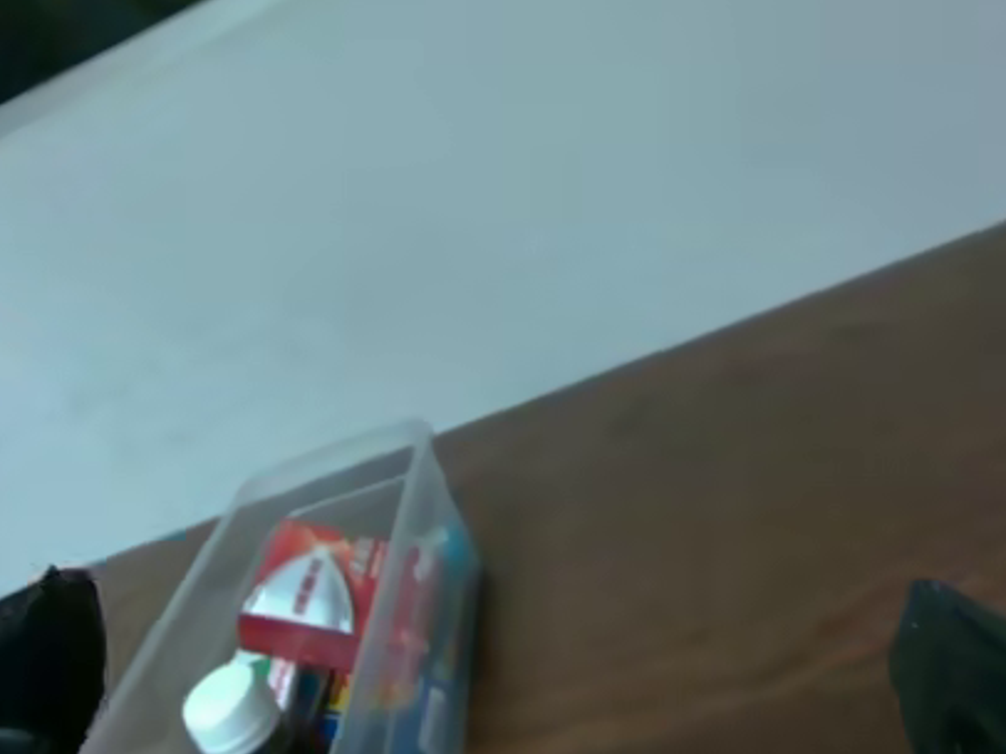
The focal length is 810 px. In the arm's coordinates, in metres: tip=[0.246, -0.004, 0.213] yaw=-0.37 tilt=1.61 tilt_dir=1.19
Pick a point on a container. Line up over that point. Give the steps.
Container: pixel (429, 626)
Spot straight below the gripper: below the picture
Gap right in the picture ≈ -0.123 m
Gap up in the picture ≈ 0.240 m
Picture right, in the arm's axes = (cos(yaw), sin(yaw)) = (cos(-0.37), sin(-0.37)) = (0.932, -0.362)
Picture up, in the arm's axes = (-sin(yaw), cos(yaw)) = (0.362, 0.932)
Move = gap right × picture right + gap up × picture up = -0.123 × (0.932, -0.362) + 0.240 × (0.362, 0.932) = (-0.028, 0.268) m
Target = tip + move = (0.246, -0.004) + (-0.028, 0.268) = (0.218, 0.264) m
Distance to move = √((-0.028)² + 0.268²) = 0.269 m
Lined up before moving (within 0.02 m)? 0.269 ≥ 0.02, so no
